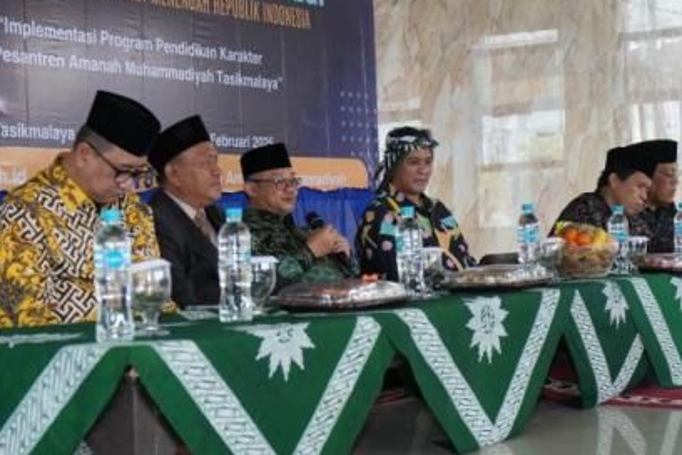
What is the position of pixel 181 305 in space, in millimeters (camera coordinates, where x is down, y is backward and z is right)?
(235, -4082, -483)

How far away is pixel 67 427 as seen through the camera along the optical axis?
2.63m

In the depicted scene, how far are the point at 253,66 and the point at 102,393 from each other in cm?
373

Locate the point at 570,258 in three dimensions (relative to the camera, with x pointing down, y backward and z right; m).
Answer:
(0.10, -4.43, 0.76)

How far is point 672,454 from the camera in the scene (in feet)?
11.9

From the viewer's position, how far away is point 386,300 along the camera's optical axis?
334cm

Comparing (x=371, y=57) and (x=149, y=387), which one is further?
(x=371, y=57)

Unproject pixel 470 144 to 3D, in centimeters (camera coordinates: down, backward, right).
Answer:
(-52, -836, 81)

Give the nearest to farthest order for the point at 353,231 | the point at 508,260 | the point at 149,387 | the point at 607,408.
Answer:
the point at 149,387
the point at 607,408
the point at 508,260
the point at 353,231

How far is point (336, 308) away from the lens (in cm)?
324

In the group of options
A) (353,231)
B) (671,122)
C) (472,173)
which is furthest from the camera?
(671,122)

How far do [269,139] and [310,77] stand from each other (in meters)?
0.46

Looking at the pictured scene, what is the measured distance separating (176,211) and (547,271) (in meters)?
1.20

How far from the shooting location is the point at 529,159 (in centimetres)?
892

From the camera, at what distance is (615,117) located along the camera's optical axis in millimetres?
10180

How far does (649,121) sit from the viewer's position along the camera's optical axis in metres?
10.7

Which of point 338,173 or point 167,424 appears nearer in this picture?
point 167,424

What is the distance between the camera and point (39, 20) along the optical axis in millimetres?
5079

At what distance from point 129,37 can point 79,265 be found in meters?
2.14

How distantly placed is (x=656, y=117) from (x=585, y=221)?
18.2ft

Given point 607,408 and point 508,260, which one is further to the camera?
point 508,260

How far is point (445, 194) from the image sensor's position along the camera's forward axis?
8100 millimetres

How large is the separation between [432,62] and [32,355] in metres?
5.54
